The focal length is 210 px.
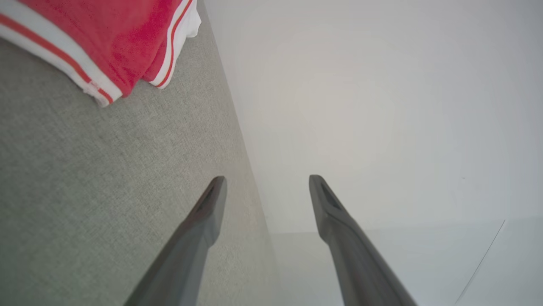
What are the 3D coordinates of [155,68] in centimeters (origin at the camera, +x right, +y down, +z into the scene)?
(-9.1, -7.4, 15.9)

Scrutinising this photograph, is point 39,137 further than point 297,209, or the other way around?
point 297,209

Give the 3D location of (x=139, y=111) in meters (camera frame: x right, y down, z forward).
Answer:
(-0.104, -0.040, 0.161)

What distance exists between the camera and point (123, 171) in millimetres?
144

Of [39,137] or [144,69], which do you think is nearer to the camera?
[39,137]

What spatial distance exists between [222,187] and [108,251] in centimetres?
10.0

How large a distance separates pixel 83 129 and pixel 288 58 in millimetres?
483

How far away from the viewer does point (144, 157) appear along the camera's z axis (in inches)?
6.37

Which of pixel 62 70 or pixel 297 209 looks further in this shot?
pixel 297 209

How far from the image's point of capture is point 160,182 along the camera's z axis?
177mm

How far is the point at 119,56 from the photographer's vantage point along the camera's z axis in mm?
122

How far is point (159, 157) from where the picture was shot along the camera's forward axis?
0.582 feet

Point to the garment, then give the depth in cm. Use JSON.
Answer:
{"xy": [115, 38], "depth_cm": 11.3}

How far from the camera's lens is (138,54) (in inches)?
5.21

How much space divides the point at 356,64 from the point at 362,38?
0.180ft

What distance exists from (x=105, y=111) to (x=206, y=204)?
4.31 inches

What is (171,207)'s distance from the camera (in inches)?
7.35

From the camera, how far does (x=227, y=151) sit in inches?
12.72
